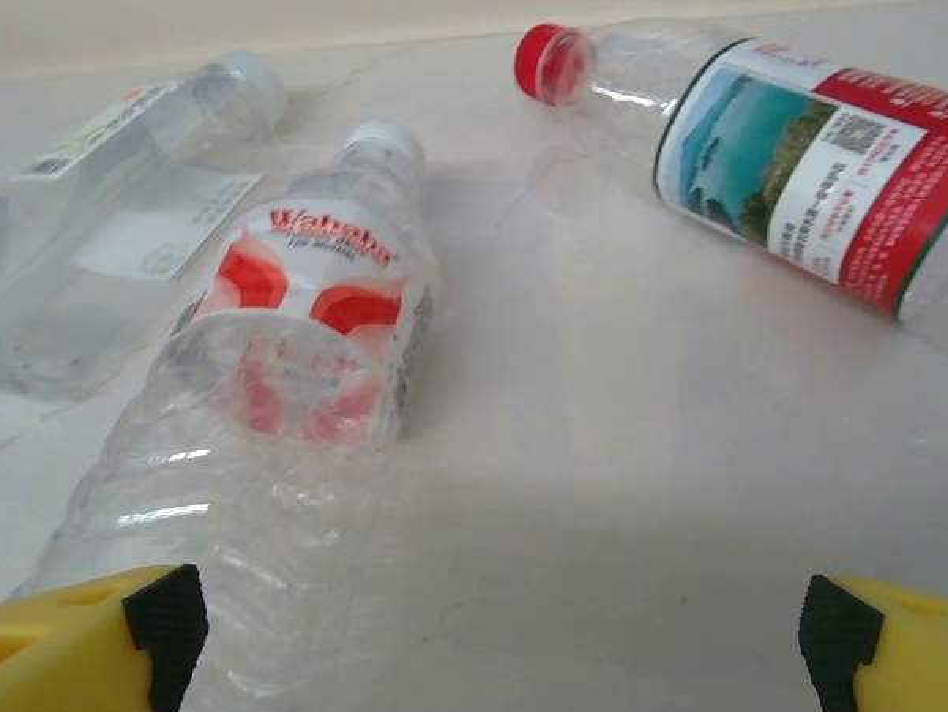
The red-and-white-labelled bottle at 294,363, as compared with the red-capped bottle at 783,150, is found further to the left in the image.
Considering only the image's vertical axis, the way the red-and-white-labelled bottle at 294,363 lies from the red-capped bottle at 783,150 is down.
